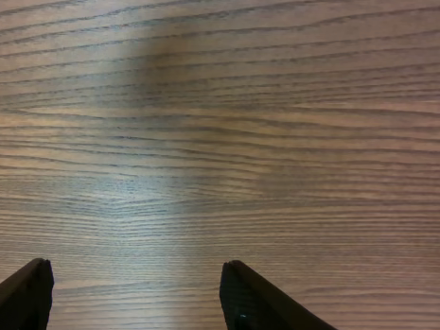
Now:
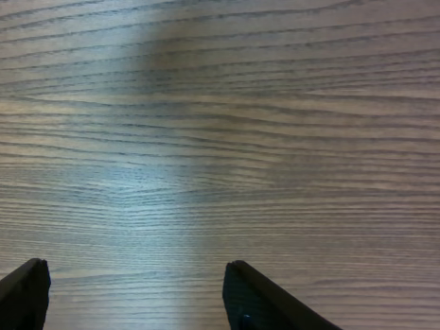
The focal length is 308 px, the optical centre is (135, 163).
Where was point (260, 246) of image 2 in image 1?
[251, 255]
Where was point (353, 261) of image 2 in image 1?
[342, 269]
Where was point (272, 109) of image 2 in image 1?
[260, 121]
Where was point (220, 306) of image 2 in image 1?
[214, 315]
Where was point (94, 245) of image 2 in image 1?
[87, 256]
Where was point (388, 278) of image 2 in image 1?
[376, 285]
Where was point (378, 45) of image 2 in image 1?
[359, 61]
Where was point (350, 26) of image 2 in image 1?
[332, 42]
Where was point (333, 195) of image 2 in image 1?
[321, 204]
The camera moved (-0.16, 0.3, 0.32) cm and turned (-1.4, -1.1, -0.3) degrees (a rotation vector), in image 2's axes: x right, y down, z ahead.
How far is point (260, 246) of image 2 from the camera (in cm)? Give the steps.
In image 1: (251, 255)
Lens distortion: small
With the camera's turn undone = (251, 255) rotated by (1.4, 1.1, 0.3) degrees = (256, 248)
Disparity in x = 256 - 260 = -4 px, too small to triangulate
Depth by eye ≈ 25.2 cm
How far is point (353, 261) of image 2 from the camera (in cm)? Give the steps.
In image 1: (342, 269)
Lens distortion: small
With the camera's turn undone = (342, 269) rotated by (1.4, 1.1, 0.3) degrees = (348, 263)
Disparity in x = 348 - 353 = -5 px, too small to triangulate
Depth by eye ≈ 25.1 cm
